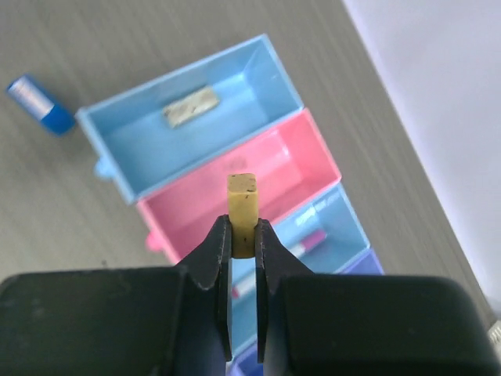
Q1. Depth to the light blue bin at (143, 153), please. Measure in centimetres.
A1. 29.7

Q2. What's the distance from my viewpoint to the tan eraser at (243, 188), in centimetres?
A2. 13.2

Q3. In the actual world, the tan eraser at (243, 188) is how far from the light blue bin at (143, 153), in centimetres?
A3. 19.6

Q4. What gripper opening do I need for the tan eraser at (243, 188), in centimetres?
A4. 1.2

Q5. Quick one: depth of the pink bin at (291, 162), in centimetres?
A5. 34.7

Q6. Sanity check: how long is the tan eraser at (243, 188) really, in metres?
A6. 0.038

